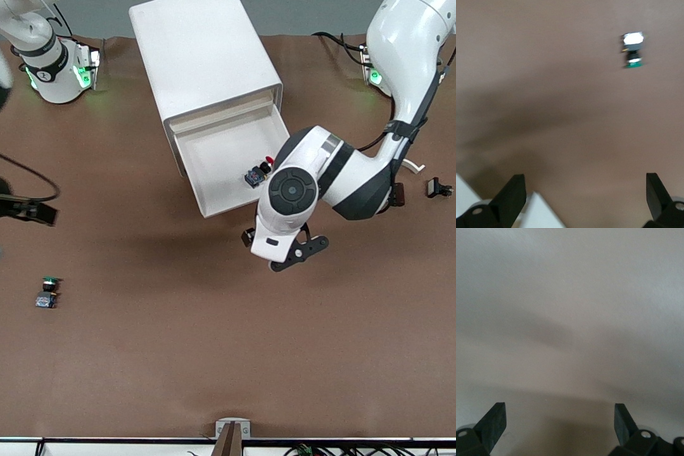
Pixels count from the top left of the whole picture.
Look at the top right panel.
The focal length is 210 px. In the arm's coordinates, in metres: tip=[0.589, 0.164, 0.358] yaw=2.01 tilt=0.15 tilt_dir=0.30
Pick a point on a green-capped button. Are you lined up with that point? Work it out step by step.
Green-capped button: pixel (632, 50)
Where the gripper would land: (596, 87)
Error right in the image ≈ 0.085 m
Error up in the image ≈ 0.089 m
Image right, in the arm's axes = (cos(yaw), sin(yaw)) = (cos(2.01), sin(2.01)) = (-0.425, 0.905)
Image up, in the arm's axes = (-sin(yaw), cos(yaw)) = (-0.905, -0.425)
Move = error right × image right + error up × image up = 0.085 × (-0.425, 0.905) + 0.089 × (-0.905, -0.425) = (-0.117, 0.039) m
Goal = tip + move = (0.589, 0.164) + (-0.117, 0.039) = (0.472, 0.203) m
Distance to move = √((-0.117)² + 0.039²) = 0.123 m
Lined up (within 0.02 m)? 0.123 ≥ 0.02, so no
